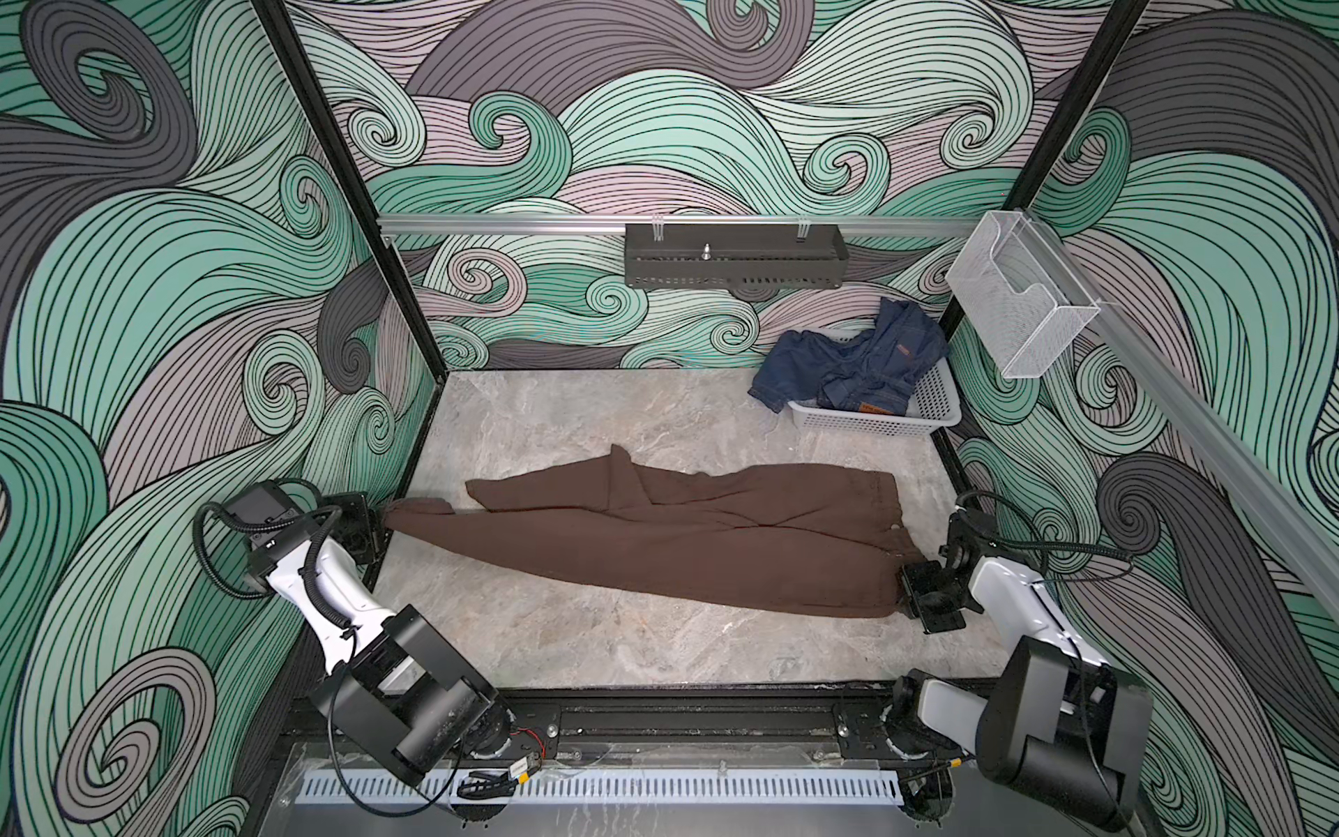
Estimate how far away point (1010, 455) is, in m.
0.99
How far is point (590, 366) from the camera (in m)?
1.29
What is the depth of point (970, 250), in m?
0.96
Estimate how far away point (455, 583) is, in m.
0.90
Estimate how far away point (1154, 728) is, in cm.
69.9
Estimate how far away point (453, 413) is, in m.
1.16
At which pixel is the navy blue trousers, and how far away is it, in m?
(874, 370), 1.161 m
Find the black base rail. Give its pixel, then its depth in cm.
(540, 713), 76.7 cm
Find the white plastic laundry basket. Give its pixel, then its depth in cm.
(936, 402), 110.5 cm
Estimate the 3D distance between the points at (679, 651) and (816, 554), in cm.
30.0
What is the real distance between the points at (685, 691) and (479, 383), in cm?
82.0
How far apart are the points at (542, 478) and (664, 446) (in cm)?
26.5
